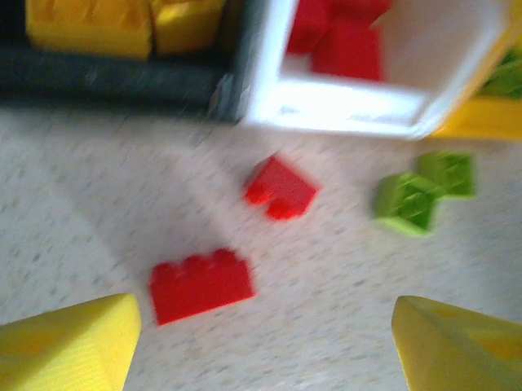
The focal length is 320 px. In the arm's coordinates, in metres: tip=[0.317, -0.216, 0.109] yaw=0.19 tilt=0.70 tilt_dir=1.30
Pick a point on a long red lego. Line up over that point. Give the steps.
Long red lego: pixel (201, 287)
Going straight down, the gripper lands at: (220, 284)
Error right in the picture ≈ -0.008 m
Error up in the picture ≈ -0.001 m
Picture right, in the arm's axes = (cos(yaw), sin(yaw)) = (cos(0.19), sin(0.19)) = (0.982, 0.189)
Picture up, in the arm's axes = (-sin(yaw), cos(yaw)) = (-0.189, 0.982)
Move = error right × picture right + error up × picture up = -0.008 × (0.982, 0.189) + (-0.001) × (-0.189, 0.982) = (-0.008, -0.002) m
New position = tip + move = (0.317, -0.216) + (-0.008, -0.002) = (0.309, -0.218) m
Length of the move = √((-0.008)² + (-0.002)²) = 0.008 m
Lined up to begin with (within 0.02 m)? 0.008 < 0.02, so yes
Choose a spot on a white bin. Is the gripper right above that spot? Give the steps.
White bin: pixel (351, 111)
Going straight down, the gripper lands at: (220, 284)
Error right in the picture ≈ 0.068 m
Error up in the picture ≈ 0.091 m
Picture right, in the arm's axes = (cos(yaw), sin(yaw)) = (cos(0.19), sin(0.19)) = (0.982, 0.189)
Picture up, in the arm's axes = (-sin(yaw), cos(yaw)) = (-0.189, 0.982)
Move = error right × picture right + error up × picture up = 0.068 × (0.982, 0.189) + 0.091 × (-0.189, 0.982) = (0.050, 0.102) m
New position = tip + move = (0.317, -0.216) + (0.050, 0.102) = (0.367, -0.114) m
Length of the move = √(0.050² + 0.102²) = 0.114 m
Lined up (within 0.02 m)? 0.114 ≥ 0.02, so no
